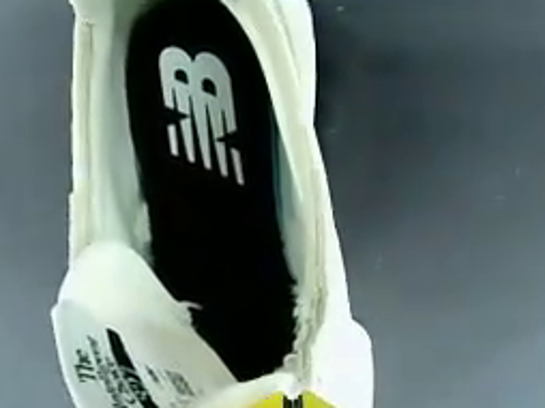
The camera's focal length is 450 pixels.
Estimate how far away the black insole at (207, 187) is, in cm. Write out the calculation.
True span ≈ 5.6 cm
Opposite edges: (145, 197), (275, 177)
Span in the image = √((275 − 145)² + (197 − 177)²) = 132 px
Distance from the camera = focal length × true span / span in the image = 450 × 5.6 / 132 = 19.1 cm
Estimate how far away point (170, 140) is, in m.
0.180
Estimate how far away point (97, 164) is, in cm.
15.0
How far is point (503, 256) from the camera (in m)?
0.225
